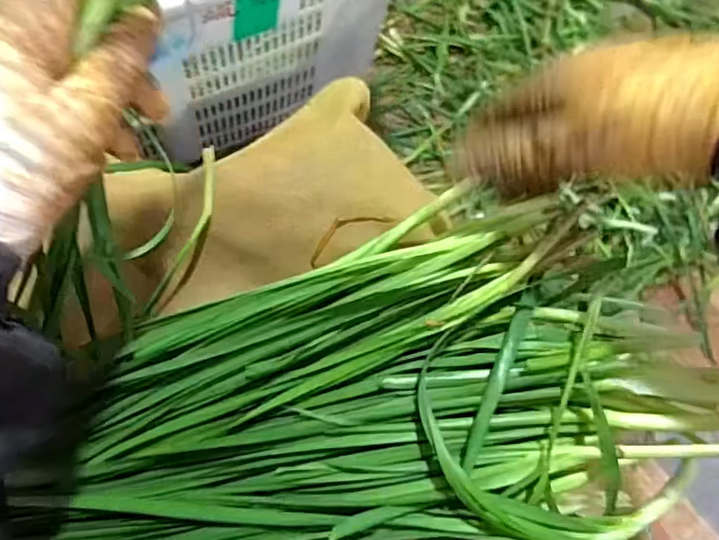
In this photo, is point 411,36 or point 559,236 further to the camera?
point 411,36

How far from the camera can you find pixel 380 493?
310 mm

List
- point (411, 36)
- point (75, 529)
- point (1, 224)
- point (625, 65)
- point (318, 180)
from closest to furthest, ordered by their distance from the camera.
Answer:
point (1, 224)
point (625, 65)
point (75, 529)
point (318, 180)
point (411, 36)

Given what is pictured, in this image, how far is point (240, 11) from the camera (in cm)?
63.0

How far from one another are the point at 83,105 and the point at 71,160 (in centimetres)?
2.0

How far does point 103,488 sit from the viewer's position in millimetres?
307

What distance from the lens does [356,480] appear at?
0.312 meters

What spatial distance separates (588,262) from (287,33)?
1.628 feet

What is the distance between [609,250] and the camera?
895 millimetres

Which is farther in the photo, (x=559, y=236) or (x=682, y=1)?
(x=682, y=1)

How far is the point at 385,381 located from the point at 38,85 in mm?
221

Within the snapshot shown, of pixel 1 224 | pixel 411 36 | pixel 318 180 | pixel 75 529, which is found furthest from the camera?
pixel 411 36

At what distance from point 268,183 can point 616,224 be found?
0.666 m

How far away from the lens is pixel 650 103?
0.260 metres

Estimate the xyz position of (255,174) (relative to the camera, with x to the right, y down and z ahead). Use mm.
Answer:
(-67, -59, 364)

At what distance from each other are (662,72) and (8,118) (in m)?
0.250

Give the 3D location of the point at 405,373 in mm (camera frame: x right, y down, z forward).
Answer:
(24, 59, 324)

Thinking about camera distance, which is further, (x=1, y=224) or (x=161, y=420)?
(x=161, y=420)

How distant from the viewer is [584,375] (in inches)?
12.06

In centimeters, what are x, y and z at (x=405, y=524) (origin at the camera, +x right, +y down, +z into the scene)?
(2.4, 13.9, 30.7)

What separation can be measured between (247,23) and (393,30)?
1.277 feet

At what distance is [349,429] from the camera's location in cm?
31.6

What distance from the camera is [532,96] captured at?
30.3cm
